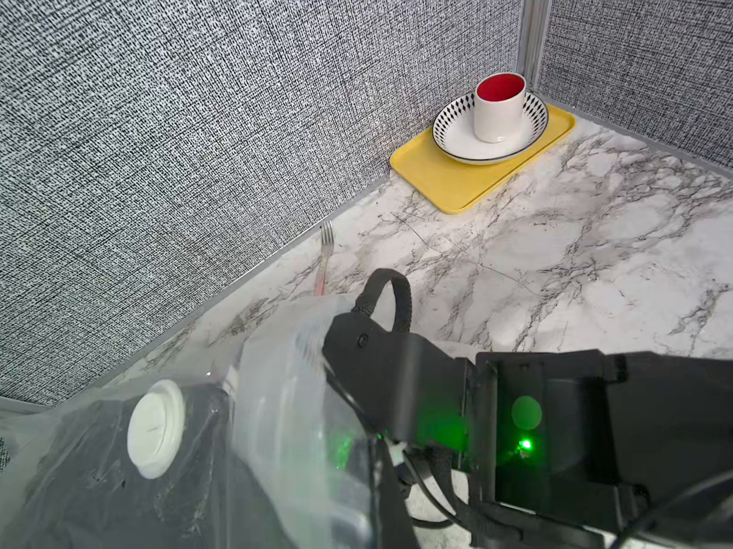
distant one of the point at <670, 125>, the point at <210, 75>: point at <670, 125>
viewer distance to the fork at <326, 256> (cm): 56
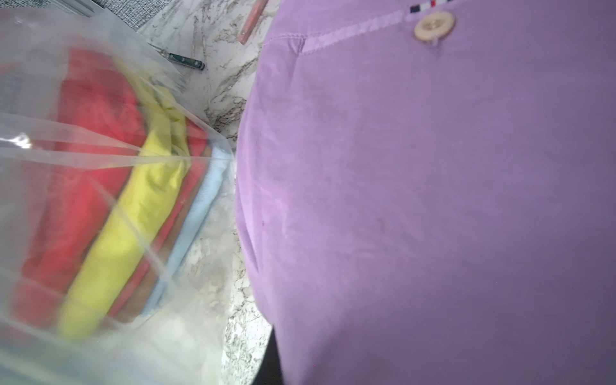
distant one of the light blue trousers at <204, 207>, the yellow trousers at <133, 207>: light blue trousers
viewer distance to the point at <80, 165> (cm): 18
